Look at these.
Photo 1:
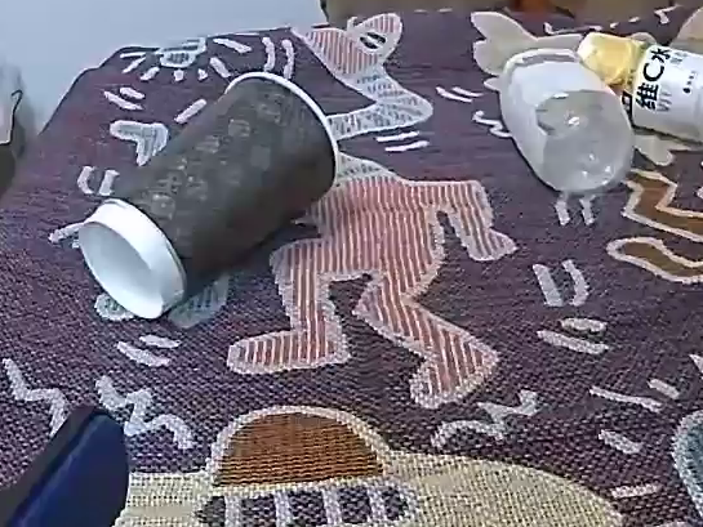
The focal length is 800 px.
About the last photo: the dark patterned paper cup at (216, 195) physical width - 3 inches
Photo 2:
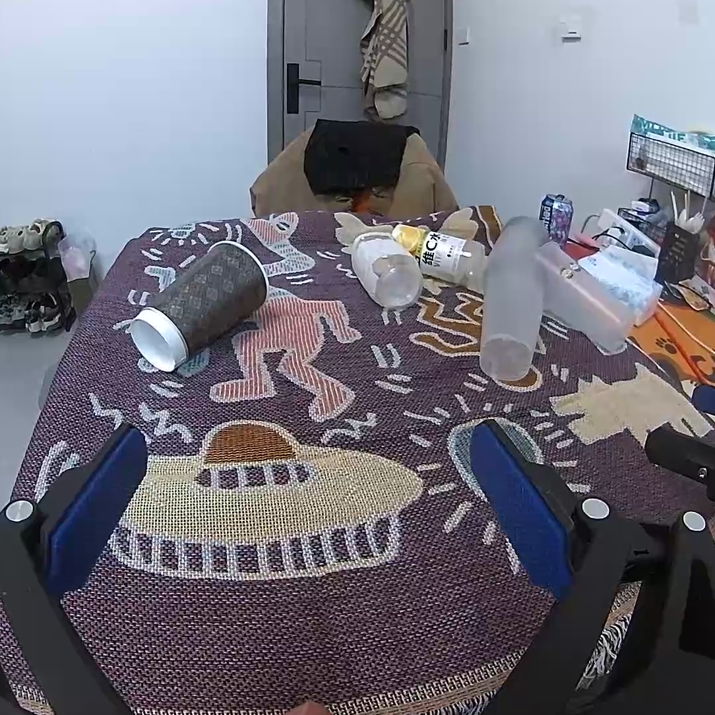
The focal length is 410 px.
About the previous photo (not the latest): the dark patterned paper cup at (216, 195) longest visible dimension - 6 inches
